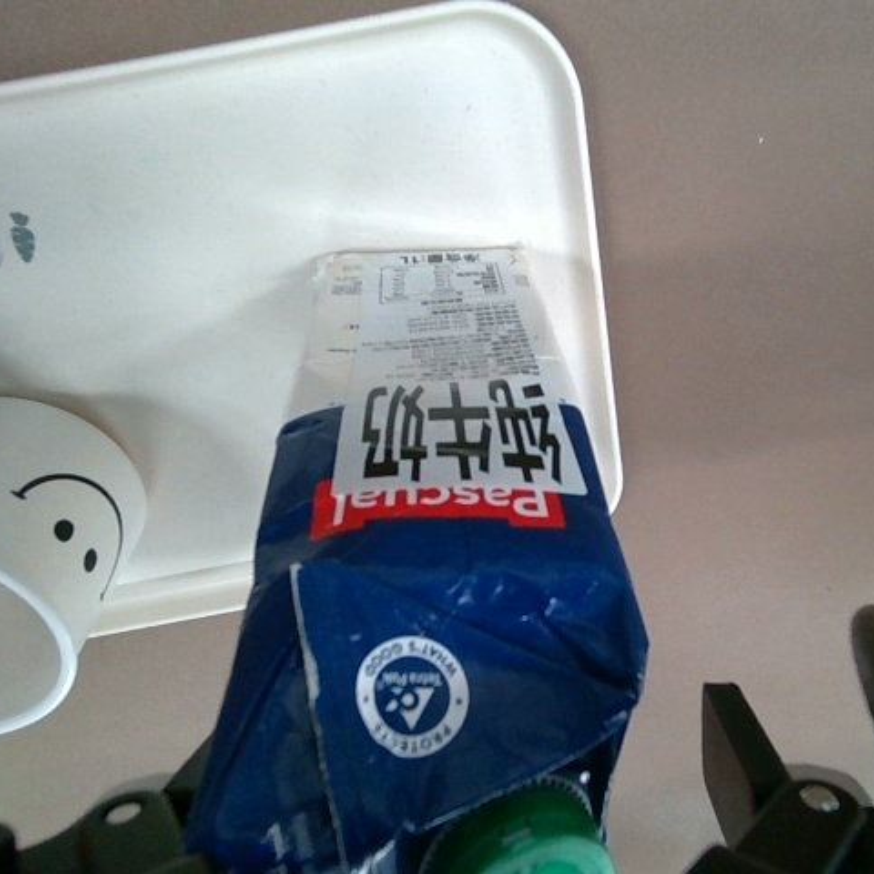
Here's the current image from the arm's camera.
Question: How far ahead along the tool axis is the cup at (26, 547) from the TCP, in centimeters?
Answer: Roughly 5.9 cm

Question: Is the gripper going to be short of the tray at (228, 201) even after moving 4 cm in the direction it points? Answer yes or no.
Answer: Yes

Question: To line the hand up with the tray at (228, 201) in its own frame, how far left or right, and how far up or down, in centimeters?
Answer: 9.5 cm left, 13.2 cm up

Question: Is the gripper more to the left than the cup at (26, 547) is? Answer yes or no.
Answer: No

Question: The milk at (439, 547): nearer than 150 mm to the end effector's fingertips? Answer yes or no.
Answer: Yes

